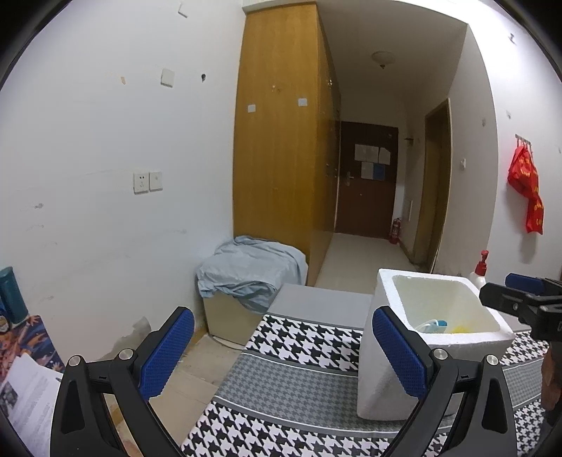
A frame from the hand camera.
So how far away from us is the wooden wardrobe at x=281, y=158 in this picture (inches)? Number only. 53.1
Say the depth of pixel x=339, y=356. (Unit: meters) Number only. 0.343
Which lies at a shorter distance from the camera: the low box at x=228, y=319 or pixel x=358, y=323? pixel x=358, y=323
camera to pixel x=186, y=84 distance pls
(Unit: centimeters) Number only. 82.8
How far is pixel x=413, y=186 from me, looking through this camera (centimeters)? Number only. 273.0
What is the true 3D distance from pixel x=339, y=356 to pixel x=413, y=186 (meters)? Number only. 3.213
